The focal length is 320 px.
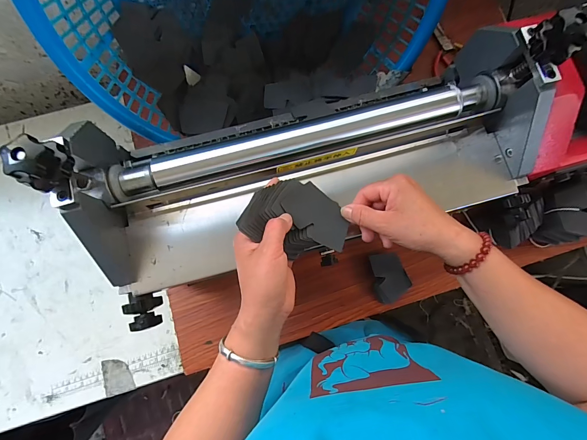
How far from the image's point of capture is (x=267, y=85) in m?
0.584

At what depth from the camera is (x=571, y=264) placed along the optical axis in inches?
38.19

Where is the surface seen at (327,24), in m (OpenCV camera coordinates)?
(0.060, -0.348, 0.562)

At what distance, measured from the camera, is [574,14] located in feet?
0.986

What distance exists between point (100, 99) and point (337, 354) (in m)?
0.457

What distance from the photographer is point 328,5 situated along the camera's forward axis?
1.770 ft

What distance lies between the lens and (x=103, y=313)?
21.86 inches

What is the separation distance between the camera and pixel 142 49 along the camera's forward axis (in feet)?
1.610

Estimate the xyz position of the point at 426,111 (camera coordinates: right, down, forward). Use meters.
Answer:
(0.172, -0.139, 0.406)

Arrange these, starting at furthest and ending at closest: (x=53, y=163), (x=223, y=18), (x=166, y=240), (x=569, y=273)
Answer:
(x=569, y=273), (x=223, y=18), (x=166, y=240), (x=53, y=163)

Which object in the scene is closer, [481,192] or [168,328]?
[481,192]

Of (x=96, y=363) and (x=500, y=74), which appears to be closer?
(x=500, y=74)

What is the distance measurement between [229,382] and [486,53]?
0.489 metres

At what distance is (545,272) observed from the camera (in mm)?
1032

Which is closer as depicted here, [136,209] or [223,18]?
[136,209]

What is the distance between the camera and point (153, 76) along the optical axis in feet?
1.703

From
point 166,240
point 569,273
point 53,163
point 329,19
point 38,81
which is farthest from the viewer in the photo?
point 569,273

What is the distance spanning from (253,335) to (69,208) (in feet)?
0.733

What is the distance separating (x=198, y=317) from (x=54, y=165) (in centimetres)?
36.3

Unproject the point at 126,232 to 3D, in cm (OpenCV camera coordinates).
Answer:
(-20.6, 1.5, 38.8)

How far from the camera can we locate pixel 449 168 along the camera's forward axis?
0.417 meters

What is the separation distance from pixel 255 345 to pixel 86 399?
1.400 ft

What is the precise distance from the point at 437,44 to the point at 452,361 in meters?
0.647
